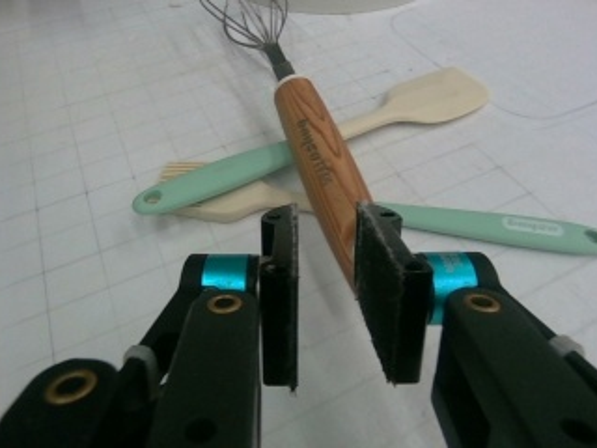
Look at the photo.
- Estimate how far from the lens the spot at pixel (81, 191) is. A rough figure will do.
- Close to 20 cm.
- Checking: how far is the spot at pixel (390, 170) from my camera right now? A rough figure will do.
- That's 20 cm.
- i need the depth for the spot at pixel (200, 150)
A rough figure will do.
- That's 21 cm.
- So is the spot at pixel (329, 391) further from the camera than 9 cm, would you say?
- Yes.
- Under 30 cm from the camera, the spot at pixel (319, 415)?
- Yes.
